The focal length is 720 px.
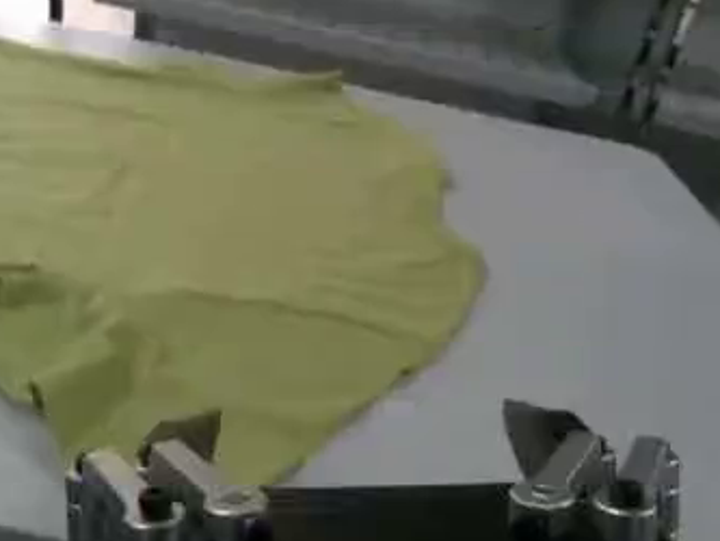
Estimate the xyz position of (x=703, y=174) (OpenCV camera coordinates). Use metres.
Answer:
(0.786, -0.220, 1.645)

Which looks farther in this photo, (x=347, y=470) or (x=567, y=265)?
(x=567, y=265)

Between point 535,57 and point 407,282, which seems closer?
point 407,282

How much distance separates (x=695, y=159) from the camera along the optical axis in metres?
1.63

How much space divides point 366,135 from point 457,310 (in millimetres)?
258

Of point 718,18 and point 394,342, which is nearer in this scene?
point 394,342

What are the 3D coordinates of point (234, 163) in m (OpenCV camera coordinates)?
(-0.089, -0.076, 0.508)

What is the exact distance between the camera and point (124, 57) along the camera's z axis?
675 mm

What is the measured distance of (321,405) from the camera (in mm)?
305

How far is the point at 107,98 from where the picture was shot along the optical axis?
0.57 meters

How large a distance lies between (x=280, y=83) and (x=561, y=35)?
1.07 metres

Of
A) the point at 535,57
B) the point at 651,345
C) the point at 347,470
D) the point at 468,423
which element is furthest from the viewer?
the point at 535,57

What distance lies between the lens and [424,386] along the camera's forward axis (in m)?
0.34

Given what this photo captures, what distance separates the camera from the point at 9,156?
448 mm

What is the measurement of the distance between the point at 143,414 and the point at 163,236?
14.6cm

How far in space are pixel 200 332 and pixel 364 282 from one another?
107 mm

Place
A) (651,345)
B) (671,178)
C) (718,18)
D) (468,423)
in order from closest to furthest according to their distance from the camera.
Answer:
1. (468,423)
2. (651,345)
3. (671,178)
4. (718,18)

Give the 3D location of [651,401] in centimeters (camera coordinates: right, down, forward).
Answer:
(14.8, 6.6, 36.4)

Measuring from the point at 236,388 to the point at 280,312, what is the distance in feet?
0.21

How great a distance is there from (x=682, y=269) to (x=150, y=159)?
382mm

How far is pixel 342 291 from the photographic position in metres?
0.39

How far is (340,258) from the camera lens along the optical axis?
42.0cm

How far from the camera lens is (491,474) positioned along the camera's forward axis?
29.5cm
